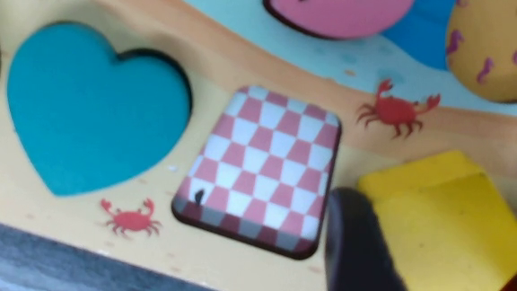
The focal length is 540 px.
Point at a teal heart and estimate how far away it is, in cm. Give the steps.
Position in the image: (100, 115)
Opposite edges: (15, 127), (183, 71)
Apparent size = sqrt((183 - 15)^2 + (127 - 71)^2) = 177 px
Real size: about 2.9 cm
Distance from the camera = focal length * real size / apparent size = 540 * 2.9 / 177 = 8.8 cm
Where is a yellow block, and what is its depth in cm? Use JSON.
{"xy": [432, 225], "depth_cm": 9.2}
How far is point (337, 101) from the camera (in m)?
0.098
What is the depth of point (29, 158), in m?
0.091
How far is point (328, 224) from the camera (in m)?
0.099
